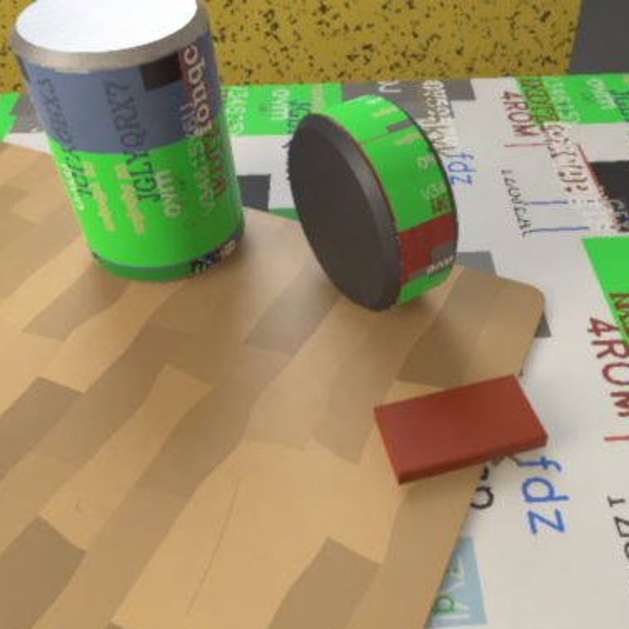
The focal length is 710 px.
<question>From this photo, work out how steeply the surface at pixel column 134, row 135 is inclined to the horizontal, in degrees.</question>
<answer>90</answer>
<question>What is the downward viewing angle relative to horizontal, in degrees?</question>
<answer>45</answer>
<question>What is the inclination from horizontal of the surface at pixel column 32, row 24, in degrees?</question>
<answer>0</answer>
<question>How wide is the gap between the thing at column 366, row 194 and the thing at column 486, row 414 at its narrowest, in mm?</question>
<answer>39</answer>
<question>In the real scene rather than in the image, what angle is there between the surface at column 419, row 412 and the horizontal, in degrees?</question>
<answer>0</answer>
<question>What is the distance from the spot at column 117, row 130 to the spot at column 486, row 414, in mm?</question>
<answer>174</answer>
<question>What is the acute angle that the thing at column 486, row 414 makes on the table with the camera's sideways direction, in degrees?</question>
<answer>13</answer>
